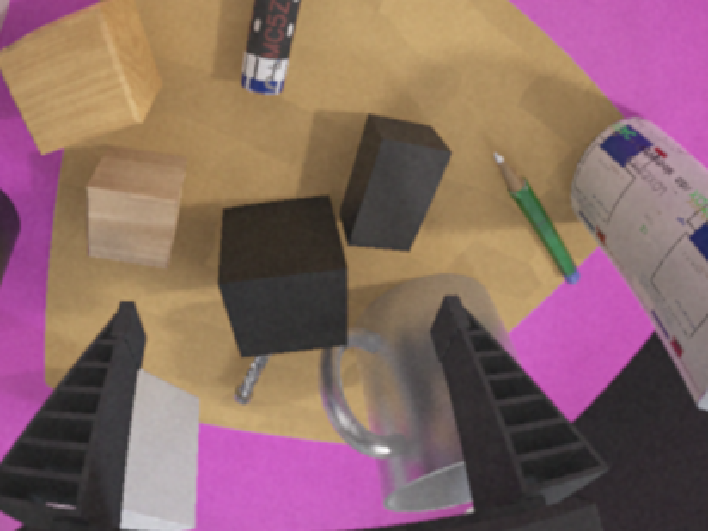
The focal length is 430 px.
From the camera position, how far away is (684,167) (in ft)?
0.460

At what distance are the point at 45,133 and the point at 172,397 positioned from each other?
0.646ft

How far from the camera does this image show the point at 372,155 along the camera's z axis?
149 millimetres

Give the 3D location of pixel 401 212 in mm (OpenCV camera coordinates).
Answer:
(18, -20, 163)

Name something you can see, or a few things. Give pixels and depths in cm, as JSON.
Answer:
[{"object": "cube", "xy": [284, 275], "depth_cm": 14.3}, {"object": "battery", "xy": [272, 30], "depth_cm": 11.4}, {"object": "bolt", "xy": [246, 390], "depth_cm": 25.3}, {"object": "mug", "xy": [408, 392], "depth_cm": 18.5}, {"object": "pencil", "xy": [538, 220], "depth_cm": 19.6}, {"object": "block", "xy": [392, 183], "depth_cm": 15.3}]

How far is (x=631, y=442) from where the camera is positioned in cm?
52.8

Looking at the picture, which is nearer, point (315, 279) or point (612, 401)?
point (315, 279)

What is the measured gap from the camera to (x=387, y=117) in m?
0.157

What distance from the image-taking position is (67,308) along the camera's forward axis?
191 millimetres

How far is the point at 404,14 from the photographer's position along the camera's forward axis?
0.131 m

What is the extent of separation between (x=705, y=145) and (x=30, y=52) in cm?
32.0

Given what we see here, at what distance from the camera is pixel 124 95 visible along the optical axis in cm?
9.7

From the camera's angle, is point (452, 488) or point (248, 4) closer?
point (248, 4)

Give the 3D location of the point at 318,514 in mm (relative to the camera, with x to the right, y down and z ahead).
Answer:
(-38, 354, 540)

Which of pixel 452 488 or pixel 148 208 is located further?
pixel 452 488

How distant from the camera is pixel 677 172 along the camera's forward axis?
0.140 meters

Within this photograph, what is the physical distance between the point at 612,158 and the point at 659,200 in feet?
0.103

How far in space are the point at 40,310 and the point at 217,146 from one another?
0.468 feet
